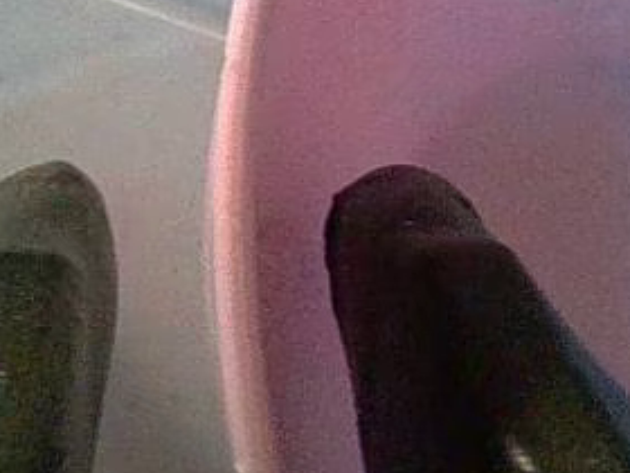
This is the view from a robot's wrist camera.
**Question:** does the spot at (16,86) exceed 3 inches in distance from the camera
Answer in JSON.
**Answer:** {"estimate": true}

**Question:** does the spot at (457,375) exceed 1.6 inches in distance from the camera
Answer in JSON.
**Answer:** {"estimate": true}

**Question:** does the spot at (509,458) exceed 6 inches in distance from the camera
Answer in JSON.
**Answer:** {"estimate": false}

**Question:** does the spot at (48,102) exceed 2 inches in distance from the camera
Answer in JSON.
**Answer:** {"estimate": true}

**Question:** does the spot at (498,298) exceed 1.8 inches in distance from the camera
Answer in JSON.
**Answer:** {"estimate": true}

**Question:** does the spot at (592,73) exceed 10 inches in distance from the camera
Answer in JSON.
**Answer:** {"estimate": false}

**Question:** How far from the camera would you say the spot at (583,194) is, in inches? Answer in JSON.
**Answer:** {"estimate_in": 5.6}

